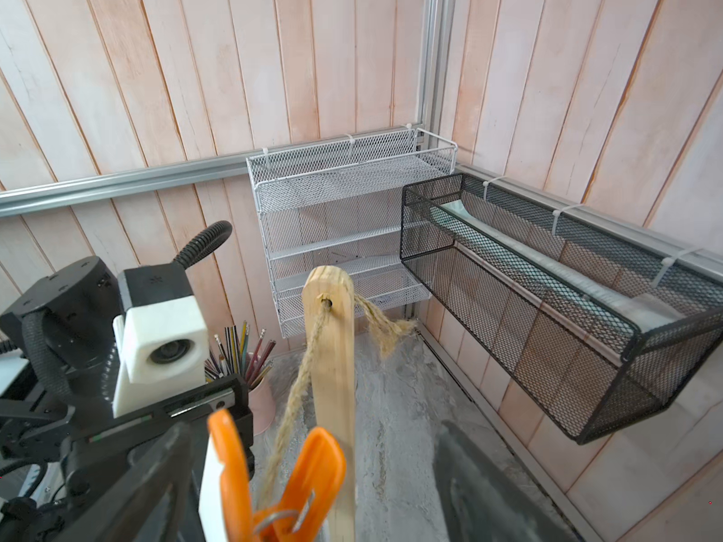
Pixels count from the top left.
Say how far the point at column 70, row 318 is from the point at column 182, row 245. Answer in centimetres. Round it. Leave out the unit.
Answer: 40
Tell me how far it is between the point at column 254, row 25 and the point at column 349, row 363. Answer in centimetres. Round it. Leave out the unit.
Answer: 48
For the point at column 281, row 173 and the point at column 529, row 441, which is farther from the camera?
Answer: point at column 529, row 441
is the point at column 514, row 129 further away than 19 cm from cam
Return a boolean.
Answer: True
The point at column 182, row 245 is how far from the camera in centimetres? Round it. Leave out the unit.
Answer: 52
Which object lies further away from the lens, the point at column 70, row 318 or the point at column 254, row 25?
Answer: point at column 254, row 25
